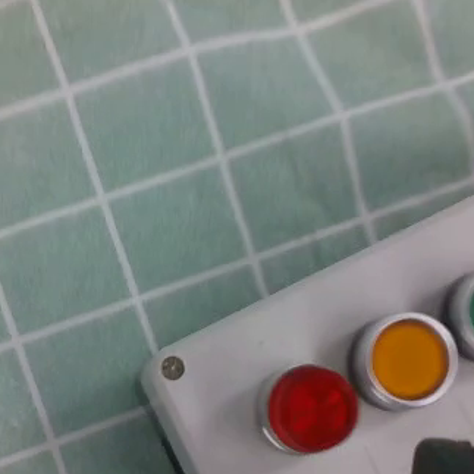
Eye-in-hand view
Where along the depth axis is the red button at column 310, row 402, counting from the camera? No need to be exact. 25 cm
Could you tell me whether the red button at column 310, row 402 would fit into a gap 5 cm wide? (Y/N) Y
